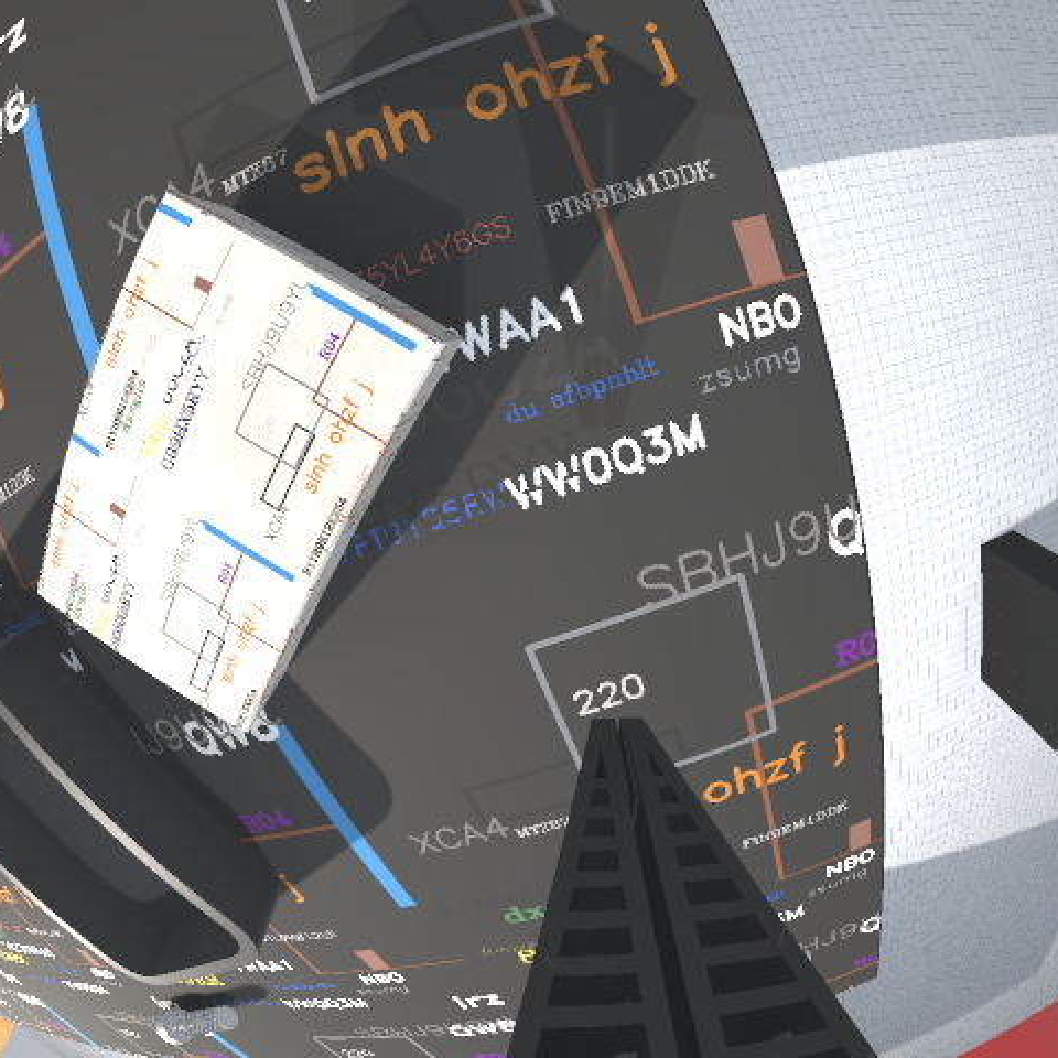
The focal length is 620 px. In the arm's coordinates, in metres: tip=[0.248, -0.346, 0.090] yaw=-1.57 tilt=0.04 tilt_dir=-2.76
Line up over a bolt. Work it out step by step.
Bolt: pixel (190, 1023)
Where the gripper would land: (588, 605)
Offset right in the image ~ -0.226 m
Offset up in the image ~ -0.285 m
Image right, in the arm's axes = (cos(yaw), sin(yaw)) = (cos(-1.57), sin(-1.57)) = (0.001, -1.000)
Image up, in the arm's axes = (-sin(yaw), cos(yaw)) = (1.000, 0.001)
Move = offset right * image right + offset up * image up = -0.226 * (0.001, -1.000) + (-0.285) * (1.000, 0.001) = (-0.285, 0.226) m
Target = tip + move = (0.248, -0.346) + (-0.285, 0.226) = (-0.037, -0.120) m
Distance to move = sqrt((-0.285)**2 + 0.226**2) = 0.364 m
Lined up before moving (within 0.02 m)? 0.364 >= 0.02, so no
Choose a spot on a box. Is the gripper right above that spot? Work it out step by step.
Box: pixel (230, 450)
Where the gripper would land: (588, 605)
Offset right in the image ~ -0.083 m
Offset up in the image ~ 0.053 m
Image right, in the arm's axes = (cos(yaw), sin(yaw)) = (cos(-1.57), sin(-1.57)) = (0.001, -1.000)
Image up, in the arm's axes = (-sin(yaw), cos(yaw)) = (1.000, 0.001)
Move = offset right * image right + offset up * image up = -0.083 * (0.001, -1.000) + 0.053 * (1.000, 0.001) = (0.053, 0.083) m
Target = tip + move = (0.248, -0.346) + (0.053, 0.083) = (0.301, -0.263) m
Distance to move = sqrt(0.053**2 + 0.083**2) = 0.098 m
Lined up (within 0.02 m)? 0.098 >= 0.02, so no
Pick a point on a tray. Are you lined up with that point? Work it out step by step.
Tray: pixel (76, 843)
Where the gripper would land: (588, 605)
Offset right in the image ~ -0.237 m
Offset up in the image ~ -0.133 m
Image right, in the arm's axes = (cos(yaw), sin(yaw)) = (cos(-1.57), sin(-1.57)) = (0.001, -1.000)
Image up, in the arm's axes = (-sin(yaw), cos(yaw)) = (1.000, 0.001)
Move = offset right * image right + offset up * image up = -0.237 * (0.001, -1.000) + (-0.133) * (1.000, 0.001) = (-0.133, 0.237) m
Target = tip + move = (0.248, -0.346) + (-0.133, 0.237) = (0.115, -0.109) m
Distance to move = sqrt((-0.133)**2 + 0.237**2) = 0.272 m
Lined up (within 0.02 m)? 0.272 >= 0.02, so no
